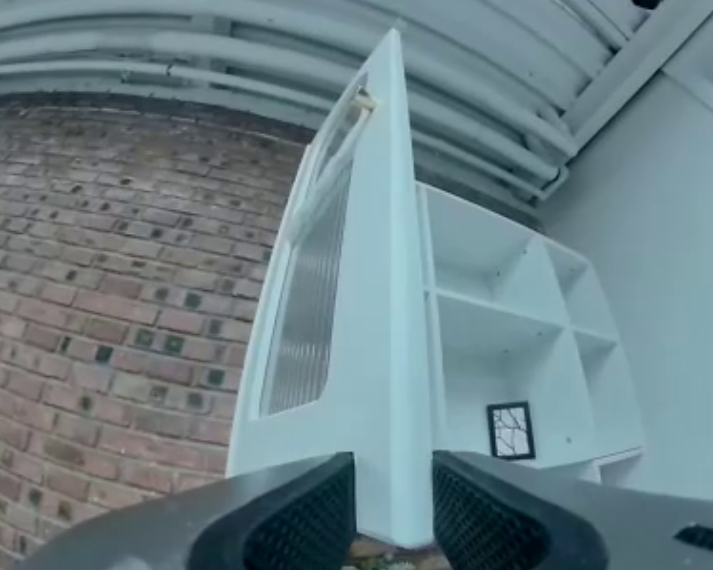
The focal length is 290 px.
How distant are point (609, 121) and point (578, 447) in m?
1.668

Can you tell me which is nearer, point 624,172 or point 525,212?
point 624,172

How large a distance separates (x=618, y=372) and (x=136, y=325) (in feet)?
4.295

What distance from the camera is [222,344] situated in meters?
0.638

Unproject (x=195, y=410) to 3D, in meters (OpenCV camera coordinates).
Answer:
(-0.349, 0.260, 0.543)

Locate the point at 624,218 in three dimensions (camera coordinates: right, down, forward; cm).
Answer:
(121.0, -33.9, 99.5)

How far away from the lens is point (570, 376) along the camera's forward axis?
55.1 cm

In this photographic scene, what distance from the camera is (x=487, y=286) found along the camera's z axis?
3.027 feet

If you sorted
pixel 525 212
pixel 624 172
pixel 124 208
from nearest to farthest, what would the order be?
pixel 124 208 < pixel 624 172 < pixel 525 212

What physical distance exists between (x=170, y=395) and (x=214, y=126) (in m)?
1.022

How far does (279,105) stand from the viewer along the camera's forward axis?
47.25 inches

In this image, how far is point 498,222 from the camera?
750 mm

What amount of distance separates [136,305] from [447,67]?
1280 millimetres

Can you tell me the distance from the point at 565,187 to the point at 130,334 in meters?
1.992

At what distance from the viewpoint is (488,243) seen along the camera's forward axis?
817mm

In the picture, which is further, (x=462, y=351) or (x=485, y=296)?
(x=485, y=296)

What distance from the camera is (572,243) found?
1262 mm

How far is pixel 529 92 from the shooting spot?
126.4 cm

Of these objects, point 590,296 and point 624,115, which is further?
point 624,115

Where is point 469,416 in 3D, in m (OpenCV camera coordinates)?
(0.289, 0.337, 0.654)

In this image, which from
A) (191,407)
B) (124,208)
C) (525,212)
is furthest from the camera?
(525,212)

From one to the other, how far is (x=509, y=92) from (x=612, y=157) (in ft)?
2.096

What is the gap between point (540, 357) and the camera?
648mm
